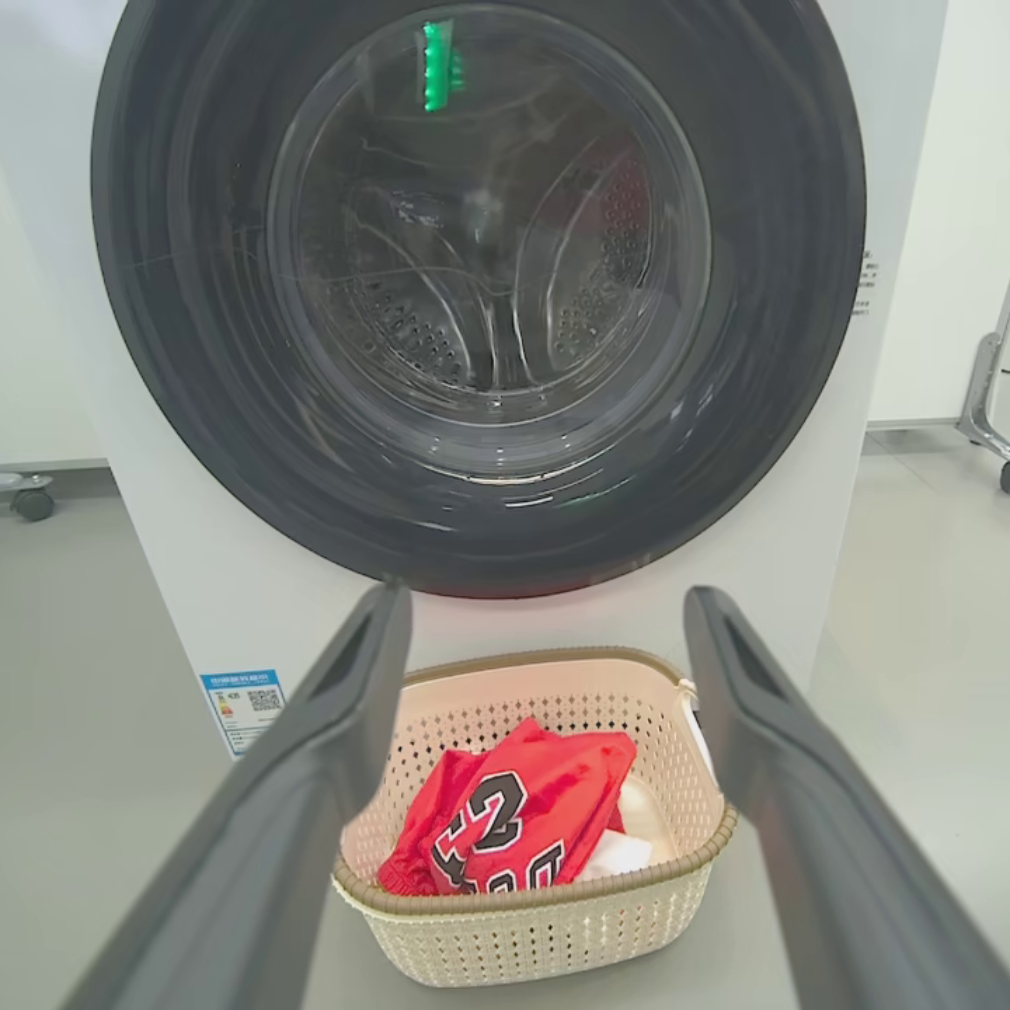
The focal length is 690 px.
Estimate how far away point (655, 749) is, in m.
0.565
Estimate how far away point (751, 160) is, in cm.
43.0
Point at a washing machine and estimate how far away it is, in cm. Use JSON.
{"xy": [469, 247], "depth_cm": 49.1}
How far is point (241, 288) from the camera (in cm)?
45.3
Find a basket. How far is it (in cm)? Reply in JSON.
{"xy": [550, 930], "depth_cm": 45.2}
